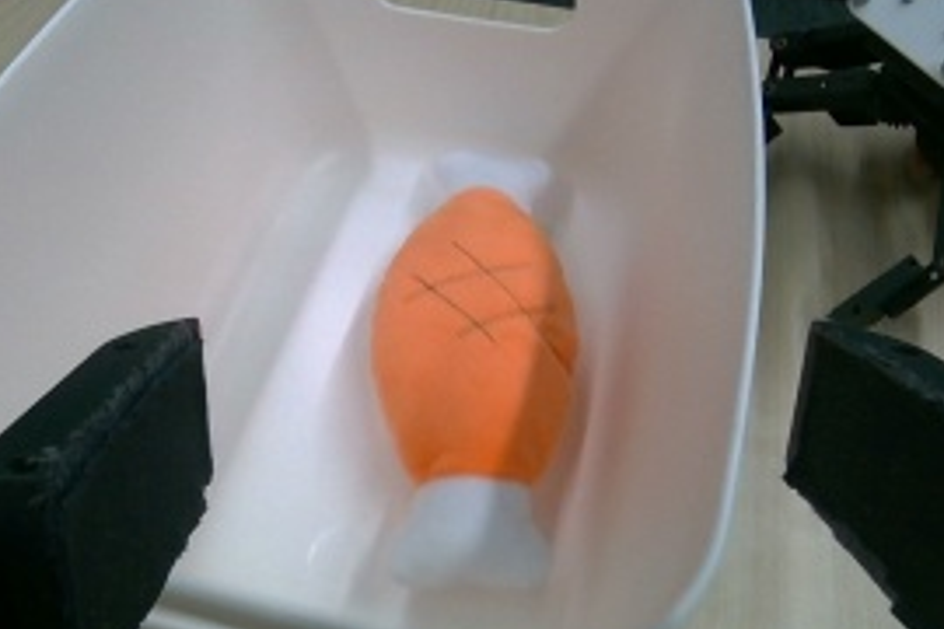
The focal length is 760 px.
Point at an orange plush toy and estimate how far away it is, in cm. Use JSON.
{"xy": [480, 344], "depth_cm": 26.1}
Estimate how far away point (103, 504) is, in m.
0.071
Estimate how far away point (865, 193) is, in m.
0.374
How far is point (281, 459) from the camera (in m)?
0.293
